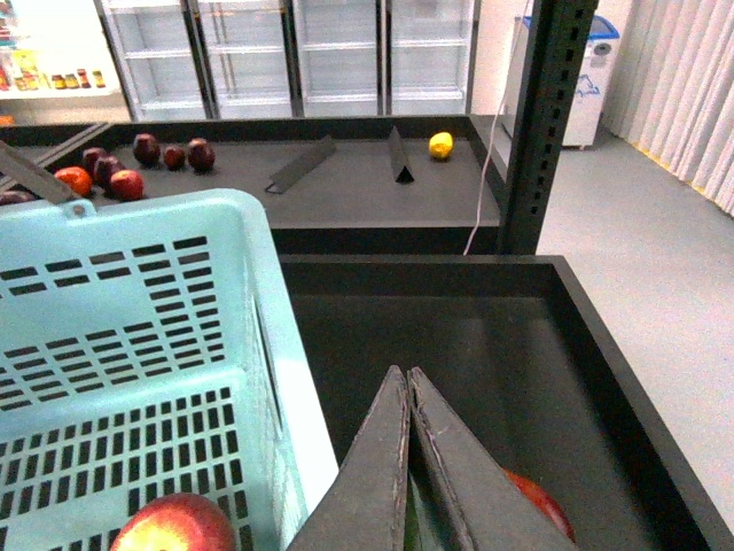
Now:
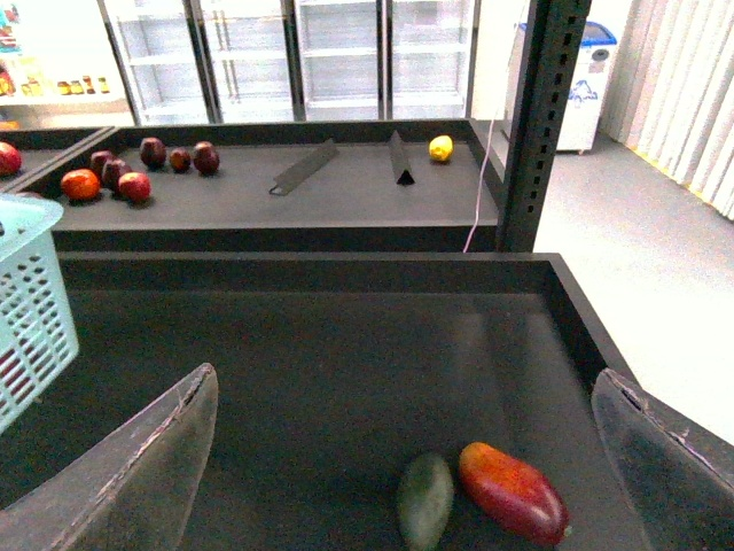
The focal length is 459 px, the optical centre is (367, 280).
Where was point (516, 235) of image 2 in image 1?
[519, 237]
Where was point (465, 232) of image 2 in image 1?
[466, 233]
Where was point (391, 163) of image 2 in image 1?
[390, 160]
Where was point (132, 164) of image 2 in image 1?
[125, 162]
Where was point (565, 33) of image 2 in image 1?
[572, 27]
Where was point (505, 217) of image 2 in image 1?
[507, 218]
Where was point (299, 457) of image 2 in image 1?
hidden
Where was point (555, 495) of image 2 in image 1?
[561, 516]
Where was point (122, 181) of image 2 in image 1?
[114, 179]
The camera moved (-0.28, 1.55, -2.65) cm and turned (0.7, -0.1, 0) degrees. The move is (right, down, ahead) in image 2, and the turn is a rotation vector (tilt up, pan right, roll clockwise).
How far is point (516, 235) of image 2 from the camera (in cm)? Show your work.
In image 1: (519, 237)
Lens distortion: small
With the camera's turn undone = (519, 237) rotated by (-0.7, 0.1, 0) degrees = (520, 243)
Shift in y = 243 − 235 = 8 px, too small to triangulate
Depth by eye ≈ 81.7 cm
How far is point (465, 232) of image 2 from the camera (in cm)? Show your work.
In image 1: (466, 233)
Lens distortion: small
With the camera's turn undone = (466, 233) rotated by (-0.7, 0.1, 0) degrees = (467, 239)
Shift in y = 239 − 232 = 7 px, too small to triangulate
Depth by eye ≈ 88.8 cm
